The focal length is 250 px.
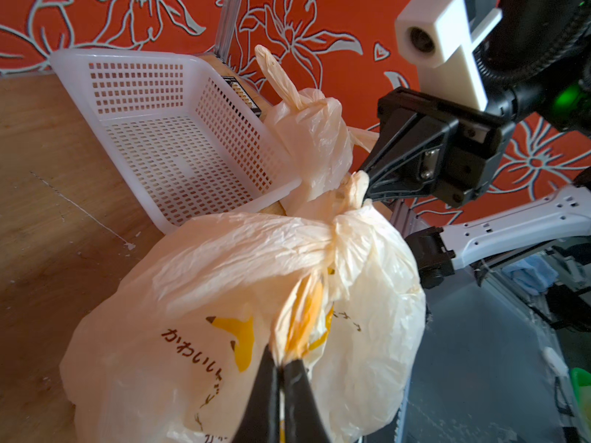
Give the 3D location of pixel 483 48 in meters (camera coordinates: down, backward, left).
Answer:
(-0.109, -0.171, -0.126)

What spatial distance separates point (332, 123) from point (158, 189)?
31.6cm

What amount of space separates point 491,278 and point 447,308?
0.927 feet

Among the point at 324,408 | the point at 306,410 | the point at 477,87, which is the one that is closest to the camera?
the point at 306,410

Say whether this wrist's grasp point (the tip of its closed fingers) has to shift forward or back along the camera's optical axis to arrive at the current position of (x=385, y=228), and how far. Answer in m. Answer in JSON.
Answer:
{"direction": "forward", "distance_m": 0.047}

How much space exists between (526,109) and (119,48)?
736 millimetres

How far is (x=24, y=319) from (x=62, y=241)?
3.61 inches

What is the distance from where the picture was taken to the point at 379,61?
25.04 inches

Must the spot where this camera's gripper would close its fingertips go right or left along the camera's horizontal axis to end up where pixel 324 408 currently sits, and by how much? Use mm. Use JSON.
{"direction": "right", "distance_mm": 22}

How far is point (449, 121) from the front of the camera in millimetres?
192

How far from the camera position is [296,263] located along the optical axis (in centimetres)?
11.4

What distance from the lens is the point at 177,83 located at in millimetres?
489

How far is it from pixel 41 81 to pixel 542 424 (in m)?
1.143

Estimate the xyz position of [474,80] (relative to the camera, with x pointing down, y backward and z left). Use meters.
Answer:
(-0.091, -0.176, -0.123)

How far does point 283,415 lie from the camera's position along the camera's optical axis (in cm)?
7.2

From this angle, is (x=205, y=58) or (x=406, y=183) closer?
(x=406, y=183)

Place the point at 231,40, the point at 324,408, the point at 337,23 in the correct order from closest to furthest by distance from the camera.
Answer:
the point at 324,408 → the point at 337,23 → the point at 231,40

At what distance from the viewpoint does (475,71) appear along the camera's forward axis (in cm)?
17.2

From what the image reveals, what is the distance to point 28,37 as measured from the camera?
1.317 ft

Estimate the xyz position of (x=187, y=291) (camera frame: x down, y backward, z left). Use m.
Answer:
(0.030, -0.111, 0.049)

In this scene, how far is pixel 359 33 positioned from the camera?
0.624 metres

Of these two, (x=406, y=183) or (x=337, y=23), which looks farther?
(x=337, y=23)

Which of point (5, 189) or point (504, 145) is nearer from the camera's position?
point (504, 145)

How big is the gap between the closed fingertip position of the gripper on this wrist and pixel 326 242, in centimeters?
5.4

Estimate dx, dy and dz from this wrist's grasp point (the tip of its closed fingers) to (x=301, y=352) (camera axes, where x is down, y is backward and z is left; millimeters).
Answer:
(-6, 11, -8)

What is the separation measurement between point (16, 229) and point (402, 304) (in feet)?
1.420

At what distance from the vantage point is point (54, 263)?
0.956ft
